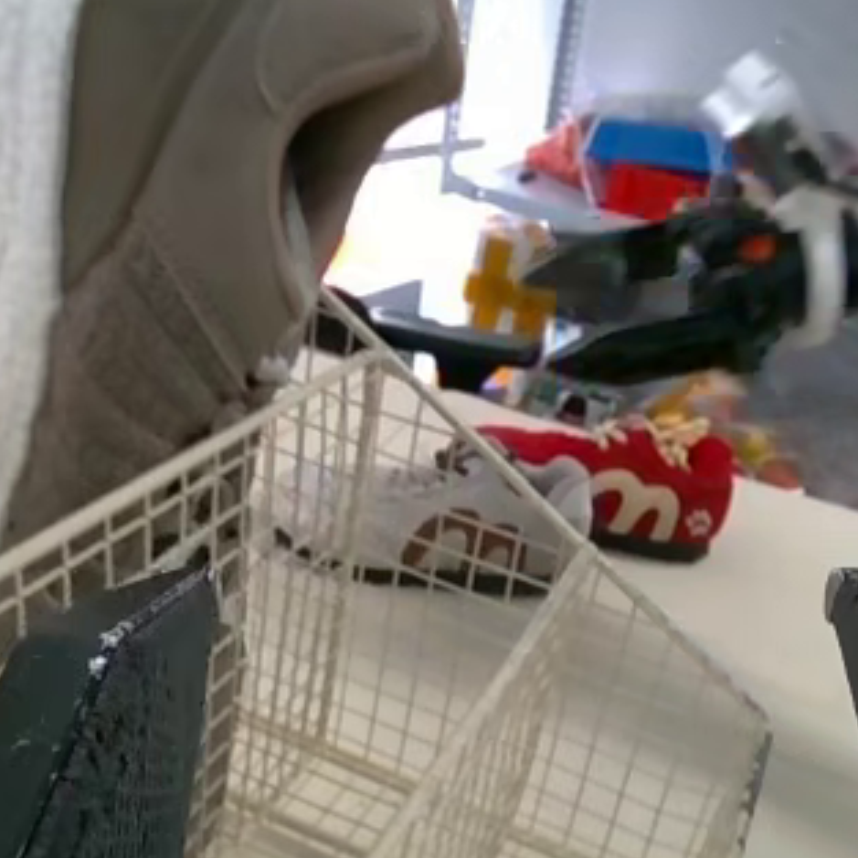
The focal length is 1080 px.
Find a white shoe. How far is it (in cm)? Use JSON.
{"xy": [415, 541], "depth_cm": 52.7}
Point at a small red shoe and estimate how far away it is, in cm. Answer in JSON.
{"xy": [659, 478], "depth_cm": 59.8}
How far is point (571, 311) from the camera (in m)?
0.50
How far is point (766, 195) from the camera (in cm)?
47.4
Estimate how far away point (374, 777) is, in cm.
39.8
